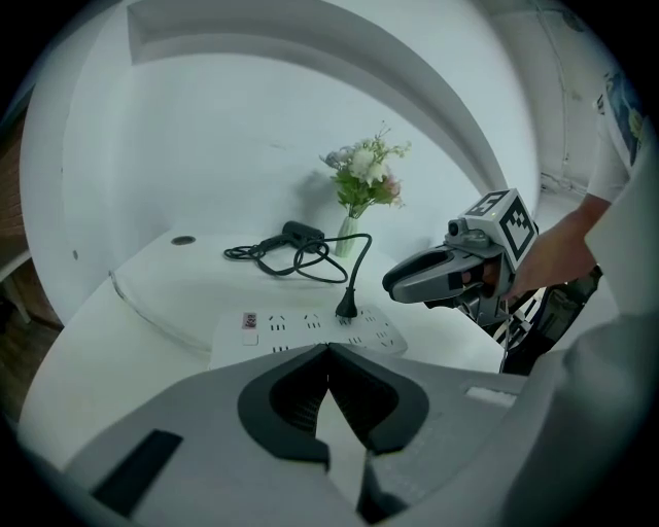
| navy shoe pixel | Not in the image |
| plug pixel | x=348, y=306 |
